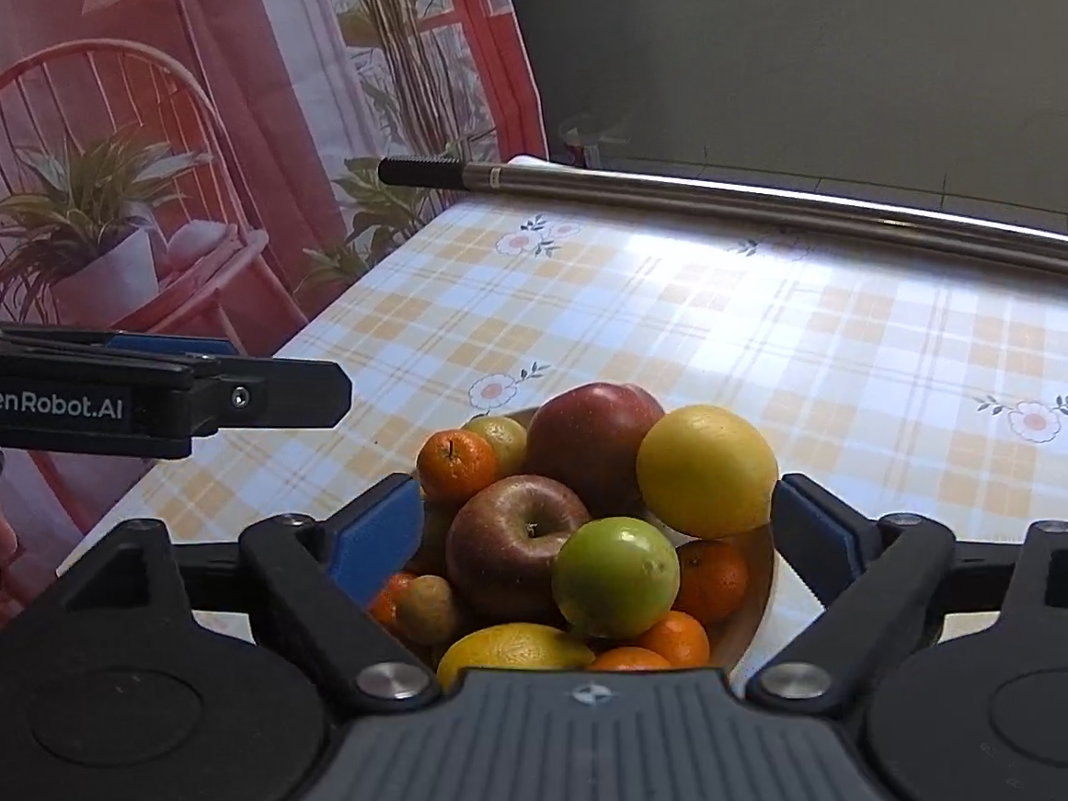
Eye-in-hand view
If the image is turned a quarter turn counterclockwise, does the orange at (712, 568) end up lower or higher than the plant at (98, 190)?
higher
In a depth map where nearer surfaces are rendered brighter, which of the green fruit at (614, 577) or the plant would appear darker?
the plant
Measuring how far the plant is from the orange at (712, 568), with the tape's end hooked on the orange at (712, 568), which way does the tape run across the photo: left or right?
left
